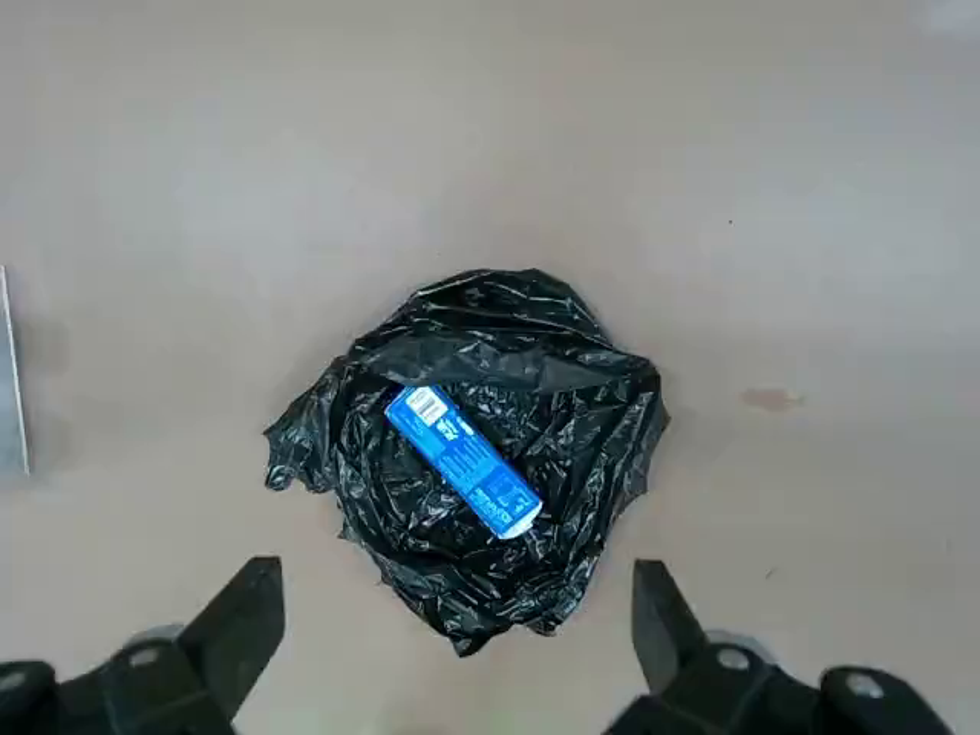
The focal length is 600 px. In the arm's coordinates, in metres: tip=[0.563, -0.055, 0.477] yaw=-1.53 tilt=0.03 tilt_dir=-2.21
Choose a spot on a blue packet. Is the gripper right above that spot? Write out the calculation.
Blue packet: at (463, 461)
Going straight down, the gripper lands at: (480, 376)
Offset right in the picture: about -0.019 m
Offset up in the picture: about -0.095 m
Picture right, in the arm's axes = (cos(yaw), sin(yaw)) = (cos(-1.53), sin(-1.53)) = (0.041, -0.999)
Picture up, in the arm's axes = (-sin(yaw), cos(yaw)) = (0.999, 0.041)
Move = offset right * picture right + offset up * picture up = -0.019 * (0.041, -0.999) + (-0.095) * (0.999, 0.041) = (-0.096, 0.015) m
Target = tip + move = (0.563, -0.055) + (-0.096, 0.015) = (0.467, -0.040) m
Length of the move = sqrt((-0.096)^2 + 0.015^2) = 0.097 m
Lined up (within 0.02 m)? 0.097 >= 0.02, so no
